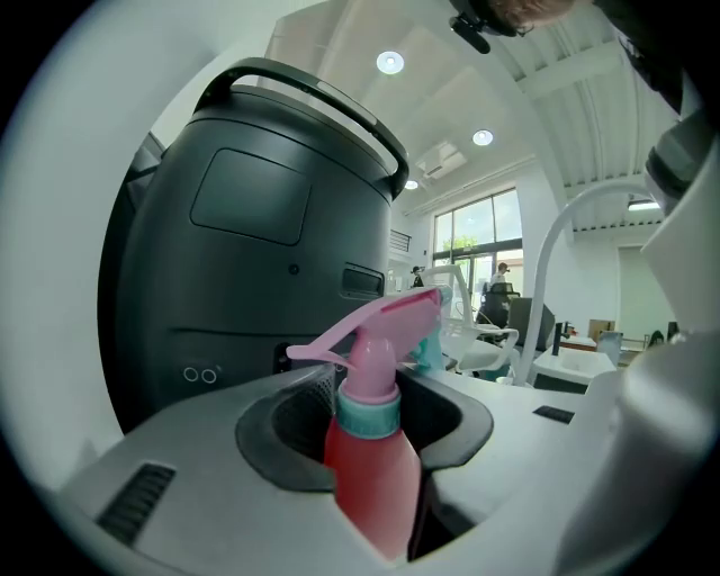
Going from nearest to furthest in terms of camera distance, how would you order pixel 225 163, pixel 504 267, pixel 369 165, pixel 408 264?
pixel 225 163 → pixel 369 165 → pixel 504 267 → pixel 408 264

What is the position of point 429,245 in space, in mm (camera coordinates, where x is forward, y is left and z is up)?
(6253, -2641, 1575)

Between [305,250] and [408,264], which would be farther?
[408,264]

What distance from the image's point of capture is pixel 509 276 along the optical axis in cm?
400.1

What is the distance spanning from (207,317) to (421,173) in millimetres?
6825

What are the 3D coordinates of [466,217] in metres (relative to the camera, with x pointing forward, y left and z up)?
(5.140, -3.661, 2.395)

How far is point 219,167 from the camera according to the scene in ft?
0.54

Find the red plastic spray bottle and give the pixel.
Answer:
(371,478)

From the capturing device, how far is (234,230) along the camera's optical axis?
18.4 centimetres

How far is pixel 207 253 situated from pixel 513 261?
5.93 meters

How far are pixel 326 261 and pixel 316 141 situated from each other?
0.22m

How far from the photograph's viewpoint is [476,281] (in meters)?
4.83

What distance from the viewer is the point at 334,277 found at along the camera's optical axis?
11.08 inches

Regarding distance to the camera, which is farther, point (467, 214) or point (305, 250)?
point (467, 214)

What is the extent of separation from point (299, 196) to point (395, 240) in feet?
22.23

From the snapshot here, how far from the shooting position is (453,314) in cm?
90.9

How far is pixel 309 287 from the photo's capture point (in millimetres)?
253

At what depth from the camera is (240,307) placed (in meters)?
0.19
